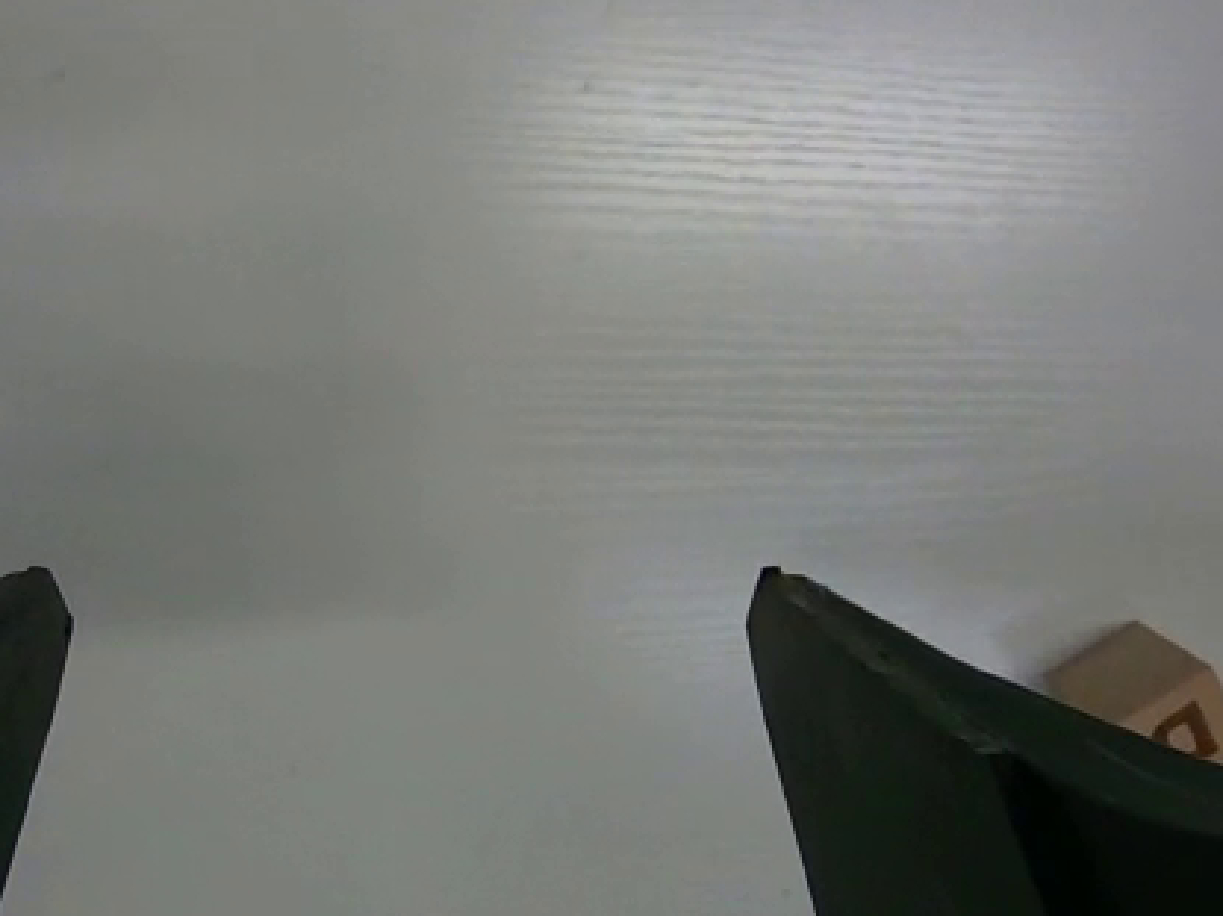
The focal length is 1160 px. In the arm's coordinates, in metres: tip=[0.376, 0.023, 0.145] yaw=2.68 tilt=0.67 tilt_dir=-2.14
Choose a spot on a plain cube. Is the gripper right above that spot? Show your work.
Plain cube: pixel (1139, 681)
Spot straight below the gripper: (375, 417)
Error right in the image ≈ 0.197 m
Error up in the image ≈ -0.073 m
Image right, in the arm's axes = (cos(yaw), sin(yaw)) = (cos(2.68), sin(2.68)) = (-0.895, 0.445)
Image up, in the arm's axes = (-sin(yaw), cos(yaw)) = (-0.445, -0.895)
Move = error right × image right + error up × image up = 0.197 × (-0.895, 0.445) + (-0.073) × (-0.445, -0.895) = (-0.144, 0.153) m
Target = tip + move = (0.376, 0.023) + (-0.144, 0.153) = (0.232, 0.176) m
Distance to move = √((-0.144)² + 0.153²) = 0.210 m
Lined up (within 0.02 m)? 0.210 ≥ 0.02, so no
